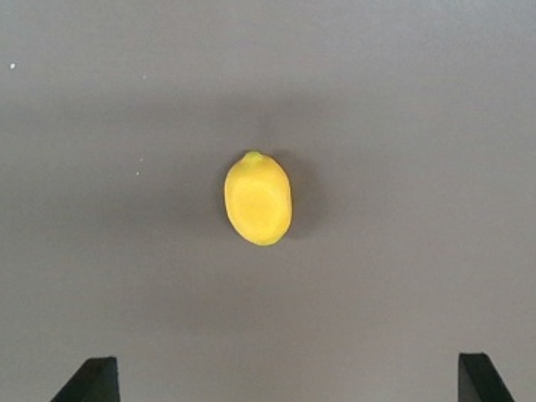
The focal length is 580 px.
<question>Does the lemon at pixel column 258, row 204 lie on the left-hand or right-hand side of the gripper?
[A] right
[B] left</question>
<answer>B</answer>
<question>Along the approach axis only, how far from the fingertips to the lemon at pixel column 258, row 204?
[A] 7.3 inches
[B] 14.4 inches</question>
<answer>B</answer>
